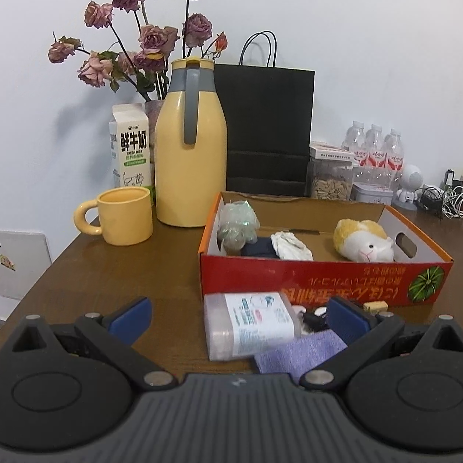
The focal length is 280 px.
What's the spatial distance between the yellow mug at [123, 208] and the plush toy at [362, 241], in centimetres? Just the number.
37
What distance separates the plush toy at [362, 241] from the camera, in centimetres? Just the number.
37
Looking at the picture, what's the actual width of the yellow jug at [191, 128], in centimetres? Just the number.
13
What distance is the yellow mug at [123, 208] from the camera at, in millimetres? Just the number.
406
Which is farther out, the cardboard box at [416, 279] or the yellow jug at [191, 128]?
yellow jug
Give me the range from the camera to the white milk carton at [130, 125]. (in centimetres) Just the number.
51
